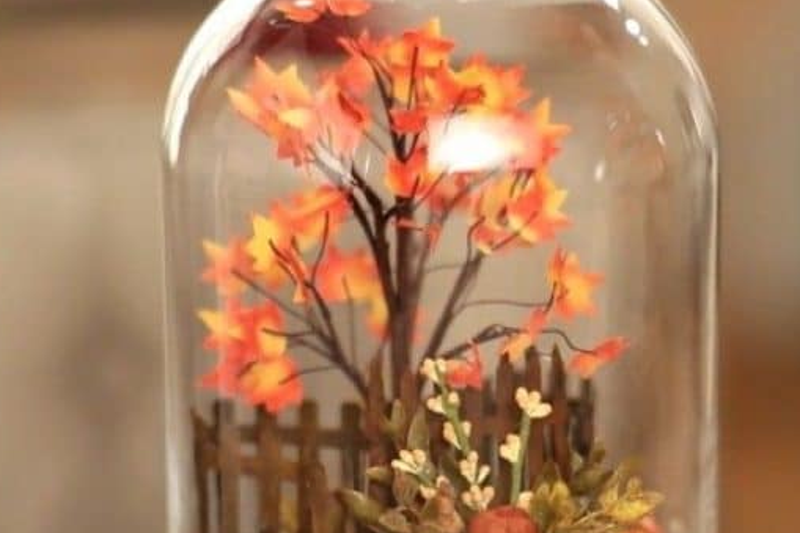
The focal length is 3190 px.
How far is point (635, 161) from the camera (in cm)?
92.4
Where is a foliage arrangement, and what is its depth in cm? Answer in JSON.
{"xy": [470, 491], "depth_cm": 86.3}
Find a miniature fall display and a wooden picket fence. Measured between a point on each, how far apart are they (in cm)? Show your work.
Miniature fall display: pixel (433, 374), depth ~ 87.0 cm
Wooden picket fence: pixel (357, 453), depth ~ 87.8 cm
Offset in the image plane ~ 3.0 cm
Depth offset = 87.8 - 87.0 = 0.8 cm
Distance = sqrt(offset in the image plane**2 + depth offset**2) = sqrt(3.0**2 + 0.8**2) = 3.1 cm
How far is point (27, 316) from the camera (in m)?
1.09
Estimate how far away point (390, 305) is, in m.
0.90
